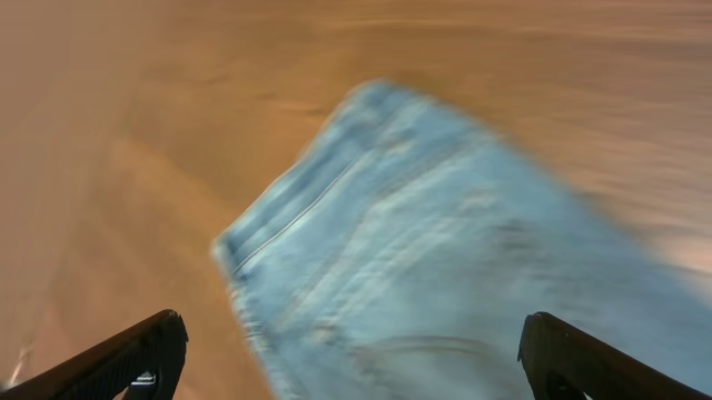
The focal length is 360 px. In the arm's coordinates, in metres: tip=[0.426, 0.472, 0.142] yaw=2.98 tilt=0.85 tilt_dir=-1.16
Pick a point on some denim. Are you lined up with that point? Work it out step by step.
Denim: pixel (414, 239)
Where the gripper would land if lowered vertically: (481, 311)
Error right in the image ≈ -0.037 m
Error up in the image ≈ 0.045 m
Image right, in the arm's axes = (cos(yaw), sin(yaw)) = (cos(2.98), sin(2.98)) = (-0.987, 0.161)
Image up, in the arm's axes = (-sin(yaw), cos(yaw)) = (-0.161, -0.987)
Move = error right × image right + error up × image up = -0.037 × (-0.987, 0.161) + 0.045 × (-0.161, -0.987) = (0.029, -0.050) m
New position = tip + move = (0.426, 0.472) + (0.029, -0.050) = (0.455, 0.422) m
Length of the move = √(0.029² + (-0.050)²) = 0.058 m
Lined up (within 0.02 m)? 0.058 ≥ 0.02, so no
